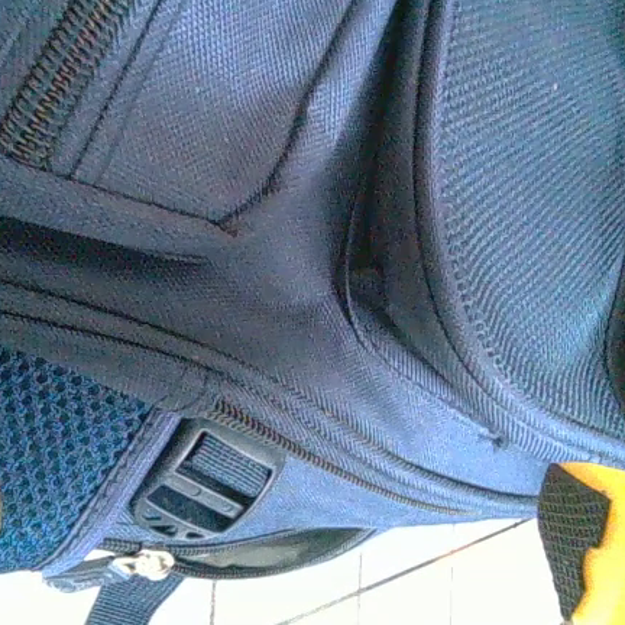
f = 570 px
**Question:** In the eye-in-hand camera, how far vertically is the dark strap @ <128, 602> from the gripper's approach line in centimetres?
**Answer:** Shift 11.5 cm down to line up.

**Question:** Are my finger tips less than 13 cm off from the silver zipper slider @ <154, 566>?
**Answer:** yes

**Question:** Along the gripper's pointing direction, how far is the fingertip plane from the black plastic buckle in centimetres?
**Answer:** Approx. 3.9 cm.

**Question:** How far ahead of your fingertips is the dark strap @ <128, 602>, counting only the way the gripper faces in centimetres?
**Answer:** About 5.8 cm along the axis.

**Question:** Which way is the black plastic buckle, left or right of the gripper jaws?
**Answer:** left

**Question:** Is the dark strap @ <128, 602> found on the right side of the jaws from the camera's view?
**Answer:** no

